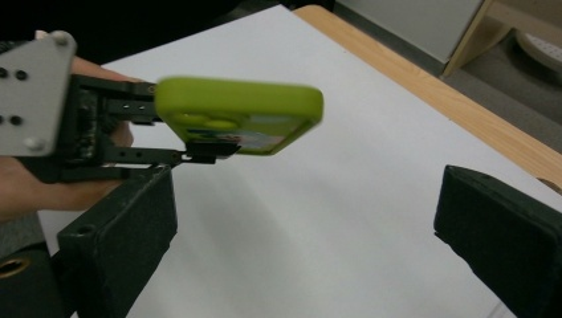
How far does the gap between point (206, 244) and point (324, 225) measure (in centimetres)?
12.6

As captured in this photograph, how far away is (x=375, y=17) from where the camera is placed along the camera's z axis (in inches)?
62.70

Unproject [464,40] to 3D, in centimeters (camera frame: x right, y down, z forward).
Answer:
(85.0, -54.7, 131.7)

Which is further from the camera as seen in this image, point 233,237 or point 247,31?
point 247,31

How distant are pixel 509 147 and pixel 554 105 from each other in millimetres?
1395

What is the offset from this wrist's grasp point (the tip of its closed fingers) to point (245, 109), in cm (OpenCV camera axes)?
(-2.3, -2.7, 0.5)

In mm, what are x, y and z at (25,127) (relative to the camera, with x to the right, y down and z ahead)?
(-120, -15, 134)

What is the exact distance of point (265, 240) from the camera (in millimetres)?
301

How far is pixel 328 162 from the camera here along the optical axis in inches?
14.34

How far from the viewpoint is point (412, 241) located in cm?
30.5

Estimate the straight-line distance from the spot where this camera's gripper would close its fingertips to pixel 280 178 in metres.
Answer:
0.24

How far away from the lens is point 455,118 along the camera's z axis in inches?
17.47

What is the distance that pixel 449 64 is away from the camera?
4.663 feet

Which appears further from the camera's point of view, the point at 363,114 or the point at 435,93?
the point at 435,93

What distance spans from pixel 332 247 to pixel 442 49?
58.09 inches

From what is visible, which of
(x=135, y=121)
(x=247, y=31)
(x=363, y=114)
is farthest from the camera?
(x=247, y=31)

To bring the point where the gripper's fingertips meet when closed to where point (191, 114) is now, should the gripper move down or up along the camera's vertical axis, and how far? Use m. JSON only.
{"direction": "up", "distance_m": 0.025}

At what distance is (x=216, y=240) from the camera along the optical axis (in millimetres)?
299

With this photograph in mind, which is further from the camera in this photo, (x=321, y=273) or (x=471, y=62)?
(x=471, y=62)

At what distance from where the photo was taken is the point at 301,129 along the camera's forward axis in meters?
0.14

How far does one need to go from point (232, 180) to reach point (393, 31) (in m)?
1.56

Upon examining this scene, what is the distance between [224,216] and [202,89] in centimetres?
22.3

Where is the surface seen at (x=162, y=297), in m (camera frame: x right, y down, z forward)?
(-0.109, 0.129, 0.266)

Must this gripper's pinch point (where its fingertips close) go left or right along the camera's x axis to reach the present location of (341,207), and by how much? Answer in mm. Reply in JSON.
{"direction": "right", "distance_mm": 60}

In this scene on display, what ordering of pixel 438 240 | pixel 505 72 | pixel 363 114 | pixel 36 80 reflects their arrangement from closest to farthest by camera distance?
pixel 36 80 → pixel 438 240 → pixel 363 114 → pixel 505 72

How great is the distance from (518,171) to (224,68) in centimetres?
44.2

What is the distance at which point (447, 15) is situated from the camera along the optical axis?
4.279ft
